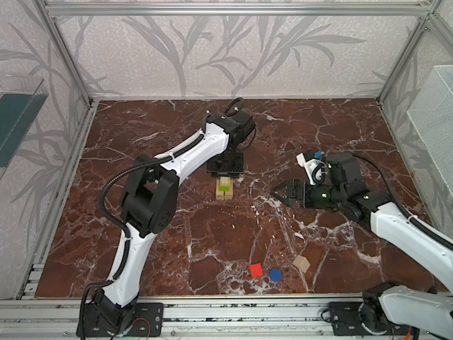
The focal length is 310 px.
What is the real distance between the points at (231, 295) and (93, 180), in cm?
55.7
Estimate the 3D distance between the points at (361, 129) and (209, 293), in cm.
77.6
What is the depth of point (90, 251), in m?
0.865
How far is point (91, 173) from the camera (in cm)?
102.5
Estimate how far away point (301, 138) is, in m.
1.121
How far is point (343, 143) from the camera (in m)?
1.109
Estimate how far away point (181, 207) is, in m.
0.949
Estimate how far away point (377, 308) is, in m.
0.658
